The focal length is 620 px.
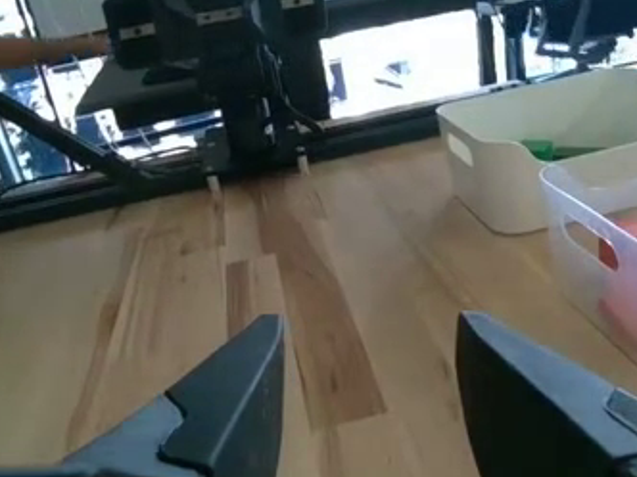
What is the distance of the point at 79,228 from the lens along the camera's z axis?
27.25 inches

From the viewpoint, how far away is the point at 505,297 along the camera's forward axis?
1.381ft

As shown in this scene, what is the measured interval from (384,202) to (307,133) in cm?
21.1

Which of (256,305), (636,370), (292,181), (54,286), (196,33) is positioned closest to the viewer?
(636,370)

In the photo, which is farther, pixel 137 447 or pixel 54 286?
pixel 54 286

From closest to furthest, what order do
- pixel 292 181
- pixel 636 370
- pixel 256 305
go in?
pixel 636 370 → pixel 256 305 → pixel 292 181

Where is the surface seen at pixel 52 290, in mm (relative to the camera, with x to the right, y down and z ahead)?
(-238, 46, 559)

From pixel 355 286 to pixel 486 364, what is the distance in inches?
15.02

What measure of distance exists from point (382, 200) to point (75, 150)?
1.177 ft

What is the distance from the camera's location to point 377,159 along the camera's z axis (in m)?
0.723

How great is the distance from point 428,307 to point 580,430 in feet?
1.198

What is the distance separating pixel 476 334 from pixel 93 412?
1.135ft

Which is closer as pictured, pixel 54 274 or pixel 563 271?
pixel 563 271

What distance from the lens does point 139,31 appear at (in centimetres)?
52.6

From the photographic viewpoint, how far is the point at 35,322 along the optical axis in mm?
507

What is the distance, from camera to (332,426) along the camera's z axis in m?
0.341

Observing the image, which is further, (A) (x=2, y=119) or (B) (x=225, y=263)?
(A) (x=2, y=119)

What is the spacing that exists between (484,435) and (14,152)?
0.846 metres

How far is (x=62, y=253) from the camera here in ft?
2.070

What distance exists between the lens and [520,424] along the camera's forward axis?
0.262ft

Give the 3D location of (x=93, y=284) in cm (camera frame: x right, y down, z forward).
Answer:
(-19.9, 4.1, 55.2)

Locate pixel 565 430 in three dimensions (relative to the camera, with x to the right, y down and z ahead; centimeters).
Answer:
(2.7, 2.1, 6.9)

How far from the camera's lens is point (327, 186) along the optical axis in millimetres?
673
